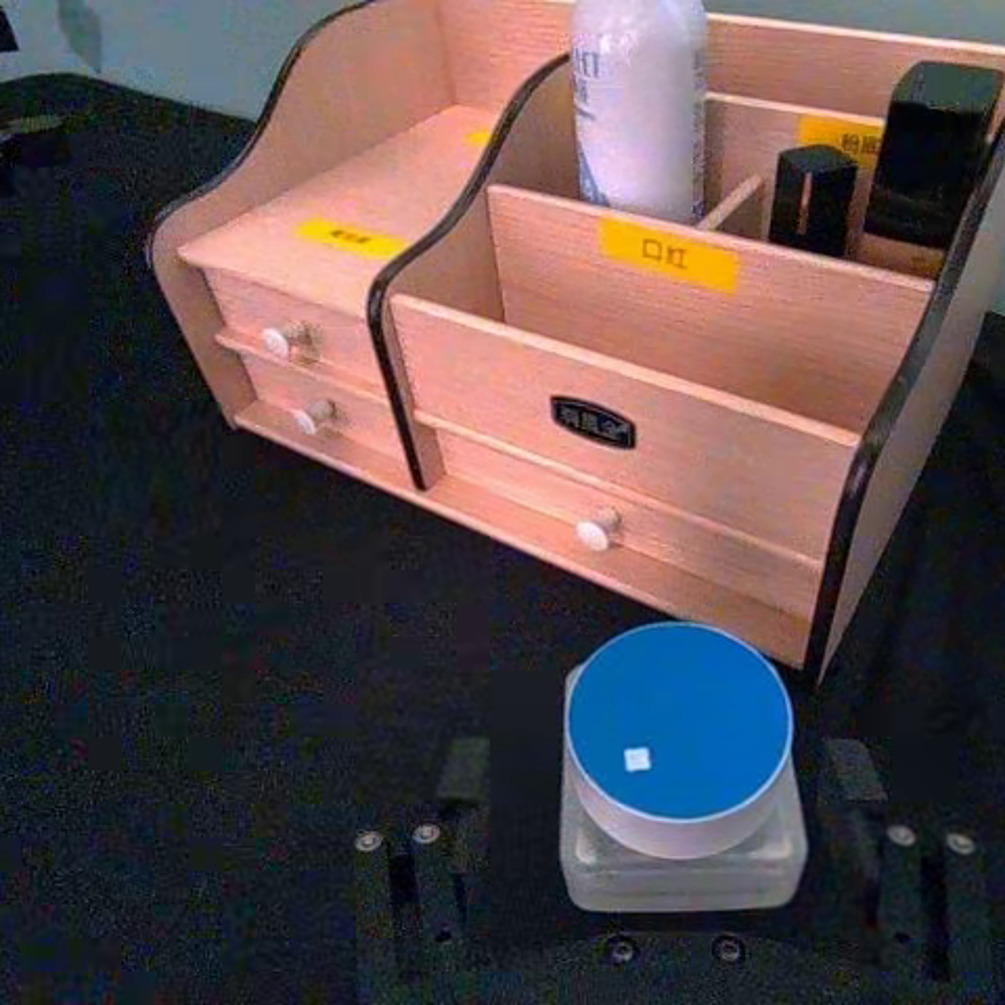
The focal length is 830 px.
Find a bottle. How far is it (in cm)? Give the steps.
Pixel: (639, 51)
Opposite edges: (576, 112), (704, 112)
Span in pixels = 704 - 576 = 128 px
Real span ~ 4.2 cm
Depth = focal length * real span / span in pixels = 830 * 4.2 / 128 = 27.2 cm
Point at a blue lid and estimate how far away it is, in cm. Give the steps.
Pixel: (677, 710)
Opposite edges: (568, 709), (790, 734)
Span in pixels = sqrt((790 - 568)**2 + (734 - 709)**2) = 223 px
Real span ~ 5.1 cm
Depth = focal length * real span / span in pixels = 830 * 5.1 / 223 = 19.0 cm
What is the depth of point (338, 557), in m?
0.310
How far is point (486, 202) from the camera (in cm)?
29.5
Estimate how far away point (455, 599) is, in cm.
29.4
